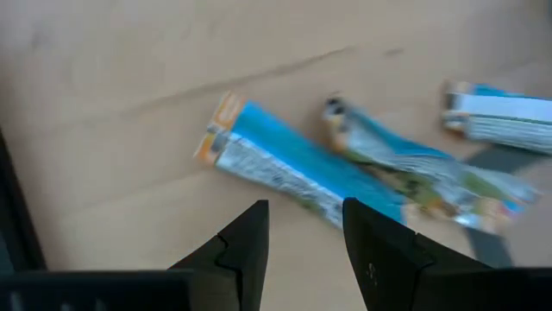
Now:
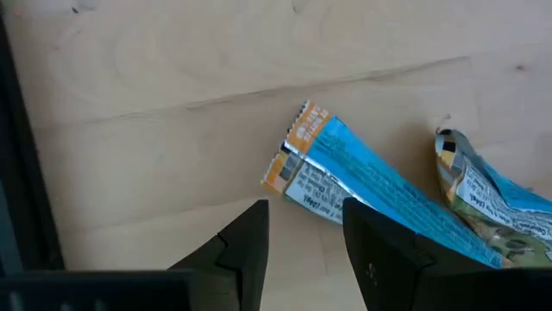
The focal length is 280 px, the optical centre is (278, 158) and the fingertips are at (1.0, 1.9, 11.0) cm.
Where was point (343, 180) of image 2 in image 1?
[262, 148]
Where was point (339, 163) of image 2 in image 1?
[256, 134]
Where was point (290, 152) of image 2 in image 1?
[215, 132]
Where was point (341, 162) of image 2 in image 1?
[257, 133]
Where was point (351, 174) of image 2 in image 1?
[267, 142]
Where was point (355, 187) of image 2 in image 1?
[273, 151]
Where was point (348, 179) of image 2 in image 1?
[265, 146]
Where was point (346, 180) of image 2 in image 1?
[264, 148]
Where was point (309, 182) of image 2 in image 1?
[234, 152]
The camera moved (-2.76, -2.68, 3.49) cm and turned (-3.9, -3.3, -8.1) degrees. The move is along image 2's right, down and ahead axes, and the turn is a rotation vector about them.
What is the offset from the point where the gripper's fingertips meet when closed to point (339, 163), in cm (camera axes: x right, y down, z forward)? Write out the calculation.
Same point in image 1: (256, 134)
Lens distortion: small
With the camera's turn undone = (256, 134) rotated by (3.9, 3.3, 8.1) degrees = (277, 113)
Parallax in x = 277 − 339 = -62 px
Pixels from centre = 277 − 278 = -1 px
Depth = (focal length × move right − pixels from centre × move ahead) / parallax = (280 × (-2.76) − (-1) × 3.49) / (-62) = (-772.8 − (-3.49)) / (-62) = -769.31 / (-62) = 12.4 cm
Right of the camera = (x − centre x) × depth / focal length = (339 − 278) × 12.4 / 280 = 2.7 cm
Down from the camera = (y − centre y) × depth / focal length = (163 − 158) × 12.4 / 280 = 0.2 cm
Offset = (right, down, depth) − fingertips = (2.7, 0.2, 12.4) − (1.0, 1.9, 11.0) = (1.7, -1.7, 1.4) cm
Between the fingers? no
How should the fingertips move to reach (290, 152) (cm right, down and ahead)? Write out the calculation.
Same point in image 1: (215, 132)
Lens distortion: small
With the camera's turn undone = (215, 132) rotated by (3.9, 3.3, 8.1) degrees = (237, 106)
Parallax in x = 237 − 290 = -53 px
Pixels from centre = 237 − 278 = -41 px
Depth = (focal length × move right − pixels from centre × move ahead) / parallax = (280 × (-2.76) − (-41) × 3.49) / (-53) = (-772.8 − (-143.09)) / (-53) = -629.71 / (-53) = 11.9 cm
Right of the camera = (x − centre x) × depth / focal length = (290 − 278) × 11.9 / 280 = 0.5 cm
Down from the camera = (y − centre y) × depth / focal length = (152 − 158) × 11.9 / 280 = -0.3 cm
Offset = (right, down, depth) − fingertips = (0.5, -0.3, 11.9) − (1.0, 1.9, 11.0) = (-0.5, -2.2, 0.9) cm
Between the fingers? no
